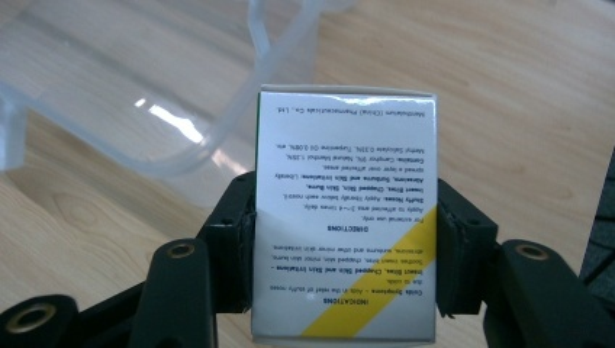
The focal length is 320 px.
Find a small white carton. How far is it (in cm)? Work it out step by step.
Position in the image: (347, 210)
Opposite edges: (257, 212), (435, 218)
Span in pixels = √((435 - 257)² + (218 - 212)²) = 178 px
Physical span ≈ 4.5 cm
Distance from the camera = focal length · physical span / span in pixels = 320 · 4.5 / 178 = 8.1 cm
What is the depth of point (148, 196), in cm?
26.0
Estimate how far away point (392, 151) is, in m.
0.081
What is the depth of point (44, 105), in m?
0.290
